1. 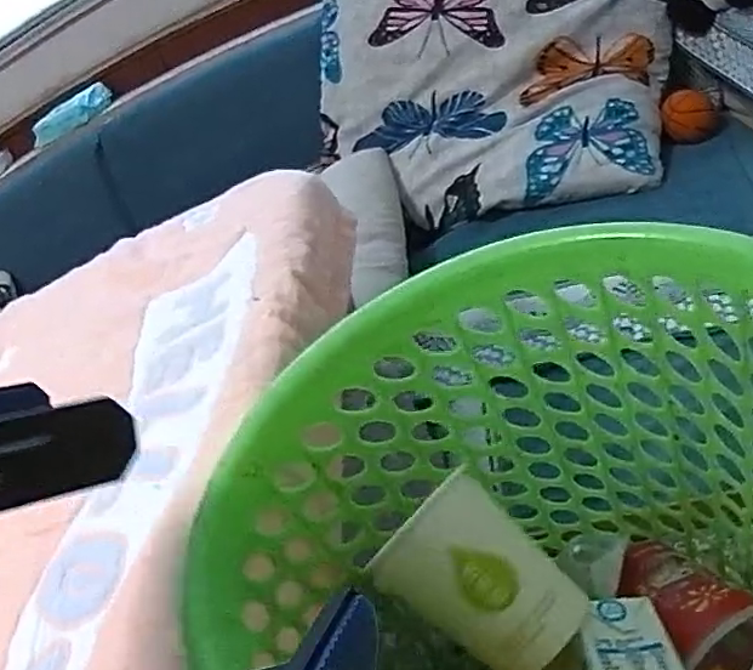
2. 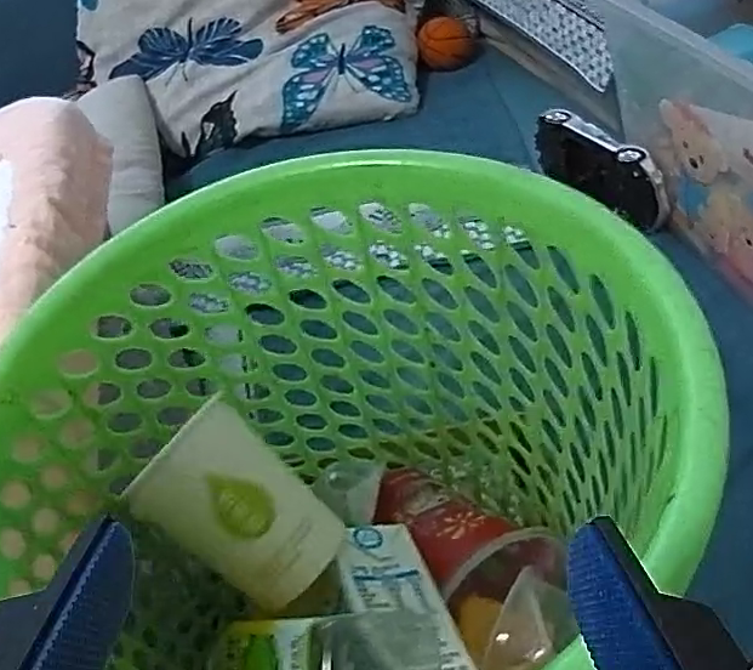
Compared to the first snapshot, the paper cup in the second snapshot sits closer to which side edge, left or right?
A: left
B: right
A
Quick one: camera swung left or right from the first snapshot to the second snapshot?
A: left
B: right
B
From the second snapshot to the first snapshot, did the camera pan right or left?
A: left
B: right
A
